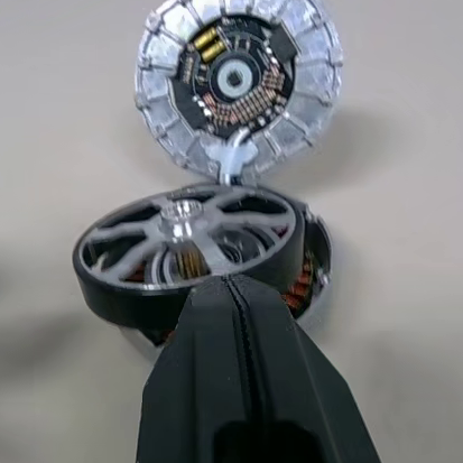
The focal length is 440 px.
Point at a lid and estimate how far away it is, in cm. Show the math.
Pixel: (239, 66)
Opposite edges: (136, 77), (340, 77)
Size in pixels = 340 - 136 = 204 px
Physical size ≈ 8.8 cm
Distance from the camera = focal length · physical size / size in pixels = 440 · 8.8 / 204 = 19.0 cm
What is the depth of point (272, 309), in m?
0.076
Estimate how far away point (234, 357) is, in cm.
6.6
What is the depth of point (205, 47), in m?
0.194
